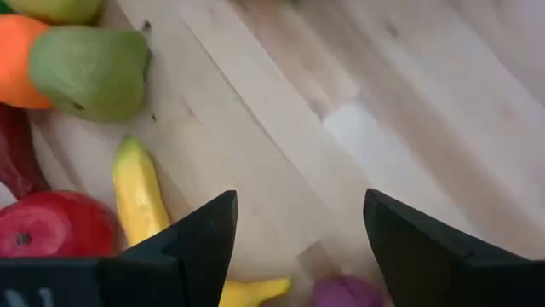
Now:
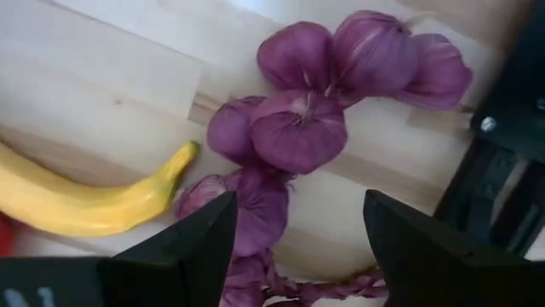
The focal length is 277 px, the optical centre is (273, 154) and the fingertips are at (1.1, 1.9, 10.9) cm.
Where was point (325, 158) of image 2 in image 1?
out of view
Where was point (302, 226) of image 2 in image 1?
out of view
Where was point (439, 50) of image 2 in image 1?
out of view
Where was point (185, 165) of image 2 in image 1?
[276, 295]
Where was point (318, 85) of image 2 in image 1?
out of view
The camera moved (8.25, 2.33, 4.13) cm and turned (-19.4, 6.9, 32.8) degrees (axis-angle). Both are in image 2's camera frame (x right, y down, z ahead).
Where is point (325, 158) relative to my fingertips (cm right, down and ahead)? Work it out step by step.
In image 1: out of view, so can't triangulate
Depth ≈ 14.3 cm
Right of the camera = (x − centre x) × depth / focal length = (325 − 273) × 14.3 / 277 = 2.7 cm
Down from the camera = (y − centre y) × depth / focal length = (158 − 154) × 14.3 / 277 = 0.2 cm
From the fingertips = (right, down, depth) − fingertips = (2.7, 0.2, 14.3) − (1.1, 1.9, 10.9) = (1.6, -1.7, 3.4) cm
If I closed now, would that point be between the fingertips? no
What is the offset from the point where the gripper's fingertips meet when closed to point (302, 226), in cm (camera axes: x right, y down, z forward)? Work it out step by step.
In image 1: out of view, so can't triangulate
Depth ≈ 23.1 cm
Right of the camera = (x − centre x) × depth / focal length = (302 − 273) × 23.1 / 277 = 2.4 cm
Down from the camera = (y − centre y) × depth / focal length = (226 − 154) × 23.1 / 277 = 6.0 cm
From the fingertips = (right, down, depth) − fingertips = (2.4, 6.0, 23.1) − (1.1, 1.9, 10.9) = (1.3, 4.1, 12.2) cm
If I closed now, would that point be between the fingertips? no
